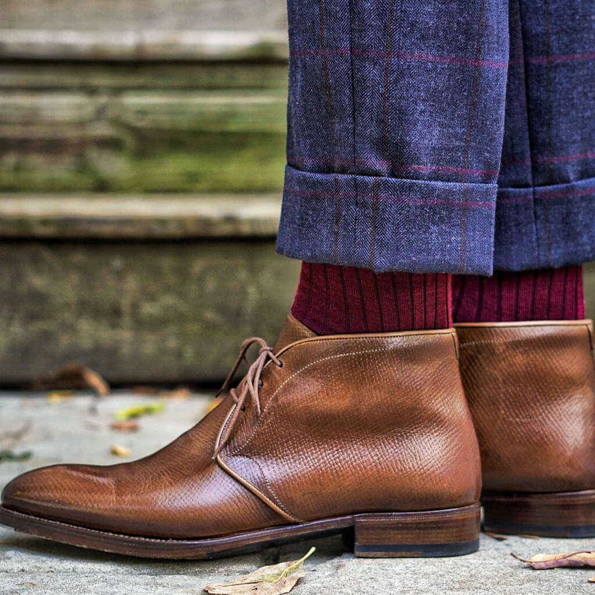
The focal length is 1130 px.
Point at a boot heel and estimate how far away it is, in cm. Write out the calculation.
Pixel: (418, 533)
Endpoints: (355, 538), (478, 529)
Apparent size = sqrt((478 - 355)^2 + (538 - 529)^2) = 123 px
Actual size: about 7.5 cm
Distance = focal length * actual size / apparent size = 1130 * 7.5 / 123 = 68.9 cm
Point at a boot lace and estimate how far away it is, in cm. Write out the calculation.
Pixel: (246, 384)
Endpoints: (214, 458), (263, 339)
Apparent size = sqrt((263 - 214)^2 + (458 - 339)^2) = 129 px
Actual size: about 8.0 cm
Distance = focal length * actual size / apparent size = 1130 * 8.0 / 129 = 70.1 cm
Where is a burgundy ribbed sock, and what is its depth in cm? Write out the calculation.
Pixel: (370, 300)
Endpoints: (295, 297), (450, 303)
Apparent size = sqrt((450 - 295)^2 + (303 - 297)^2) = 155 px
Actual size: about 9.5 cm
Distance = focal length * actual size / apparent size = 1130 * 9.5 / 155 = 69.3 cm
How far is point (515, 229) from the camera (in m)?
0.744
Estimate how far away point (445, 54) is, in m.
0.636
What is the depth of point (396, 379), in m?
0.685
